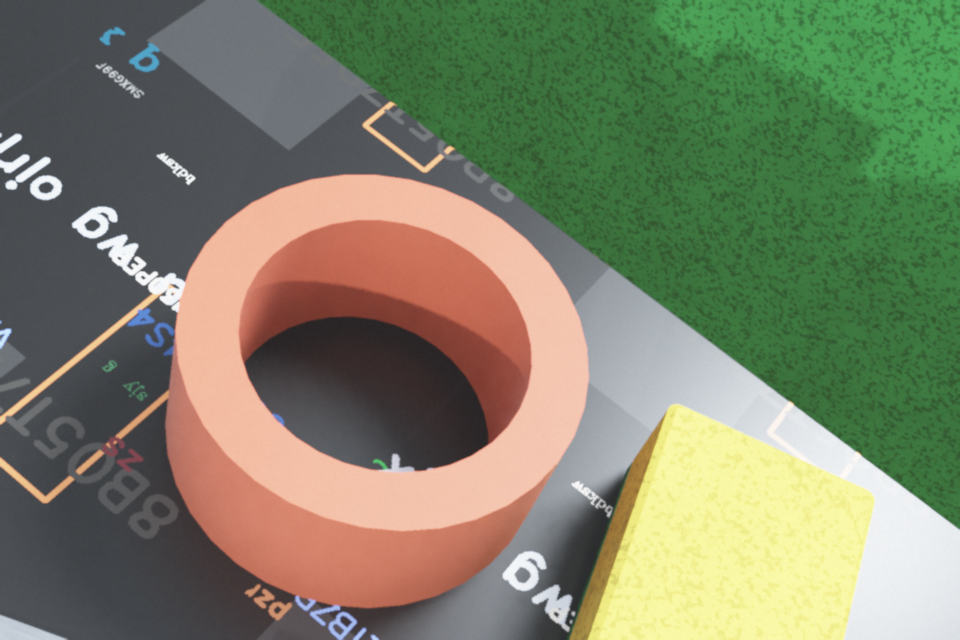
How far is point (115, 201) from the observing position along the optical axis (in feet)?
1.420

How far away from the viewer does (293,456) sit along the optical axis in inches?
13.63

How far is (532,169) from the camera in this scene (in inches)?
31.58

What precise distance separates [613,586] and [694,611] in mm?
21

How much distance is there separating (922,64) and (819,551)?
0.305m

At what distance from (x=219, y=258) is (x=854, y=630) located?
0.206 metres

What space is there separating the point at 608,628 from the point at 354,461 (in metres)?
0.092

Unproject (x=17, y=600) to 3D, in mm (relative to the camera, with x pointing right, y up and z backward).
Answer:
(-115, -70, -361)

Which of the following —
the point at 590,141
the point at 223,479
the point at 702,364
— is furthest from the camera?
the point at 590,141

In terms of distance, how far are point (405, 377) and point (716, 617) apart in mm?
117

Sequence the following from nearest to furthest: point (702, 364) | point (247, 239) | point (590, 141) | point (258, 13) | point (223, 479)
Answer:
point (223, 479)
point (247, 239)
point (702, 364)
point (258, 13)
point (590, 141)

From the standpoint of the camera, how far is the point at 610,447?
1.397ft

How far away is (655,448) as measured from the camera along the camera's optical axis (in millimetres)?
383

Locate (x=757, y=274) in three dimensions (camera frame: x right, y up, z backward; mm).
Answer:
(143, 23, -745)

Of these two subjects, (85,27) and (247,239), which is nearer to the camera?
(247,239)

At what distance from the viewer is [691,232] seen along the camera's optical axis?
756 mm

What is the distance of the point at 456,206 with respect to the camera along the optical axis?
15.73 inches

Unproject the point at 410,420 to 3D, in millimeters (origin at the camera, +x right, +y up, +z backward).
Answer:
(-20, -29, -415)

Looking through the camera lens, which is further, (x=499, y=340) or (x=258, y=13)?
(x=258, y=13)

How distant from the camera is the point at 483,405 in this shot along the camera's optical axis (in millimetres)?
422

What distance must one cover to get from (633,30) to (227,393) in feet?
1.319

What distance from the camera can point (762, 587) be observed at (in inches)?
14.40

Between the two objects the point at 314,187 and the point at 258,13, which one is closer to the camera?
the point at 314,187
